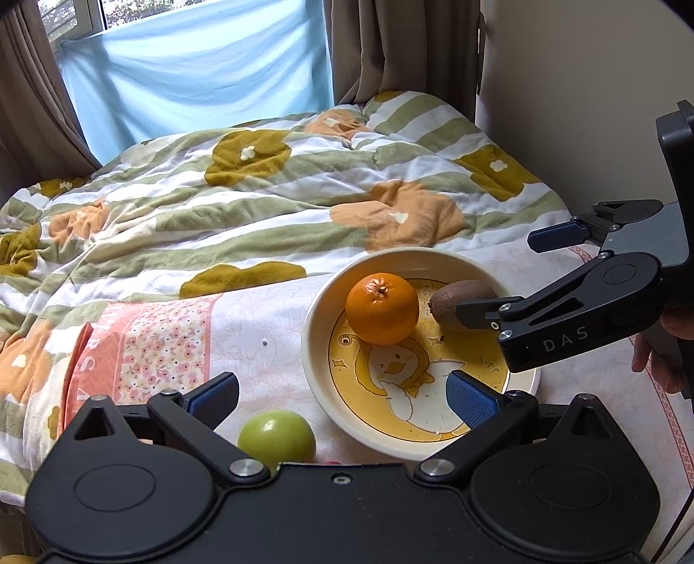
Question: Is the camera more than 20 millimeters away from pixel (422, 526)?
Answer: Yes

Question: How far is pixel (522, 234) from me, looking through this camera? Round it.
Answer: Close to 59 centimeters.

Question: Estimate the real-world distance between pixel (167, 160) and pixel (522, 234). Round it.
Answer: Around 104 centimeters.

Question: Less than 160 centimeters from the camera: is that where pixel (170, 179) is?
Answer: Yes

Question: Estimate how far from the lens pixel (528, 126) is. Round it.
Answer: That's 88 centimeters.

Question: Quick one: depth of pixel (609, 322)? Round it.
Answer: Around 9 centimeters.

